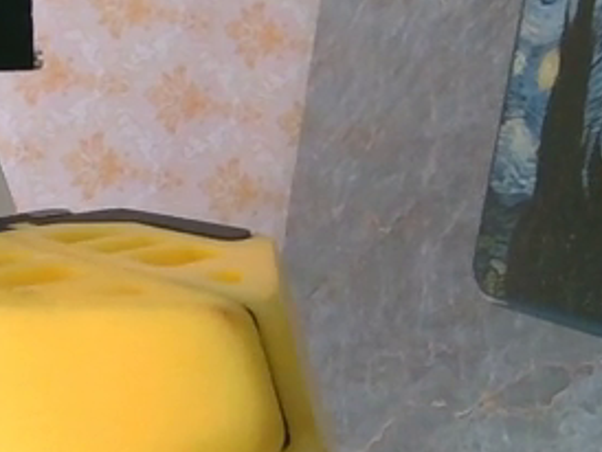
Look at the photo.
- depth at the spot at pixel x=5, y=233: 4.8 in
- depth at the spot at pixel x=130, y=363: 3.0 in
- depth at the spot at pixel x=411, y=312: 18.6 in
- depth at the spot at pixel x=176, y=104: 29.8 in
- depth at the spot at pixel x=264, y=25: 30.9 in
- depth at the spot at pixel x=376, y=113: 22.3 in
